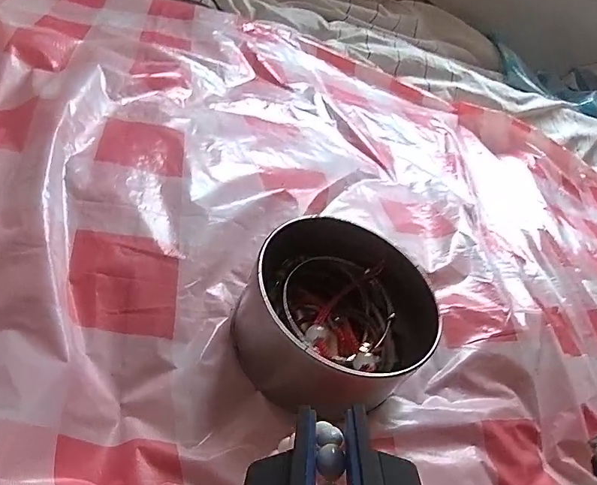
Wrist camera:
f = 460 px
Depth reading at the point at (x=571, y=408)? Report lengths in cm.
26.4 centimetres
Seen from the camera, which is farther off, the point at (x=375, y=480) or the point at (x=494, y=281)?
the point at (x=494, y=281)
Pick the nearer of the point at (x=418, y=95) and the point at (x=333, y=176).
the point at (x=333, y=176)
If I'm looking through this camera, how far away is the point at (x=211, y=149)? Report lengths in cm.
32.0 centimetres
How far is the point at (x=571, y=408) to the point at (x=418, y=95)? Report lengths in cm.
49.1 centimetres
Could you work out the distance between the point at (x=211, y=149) and the point at (x=153, y=292)? Report lengths in cm.
13.4 centimetres
Depth reading at the point at (x=153, y=292)? Report lengths in cm.
22.1 centimetres
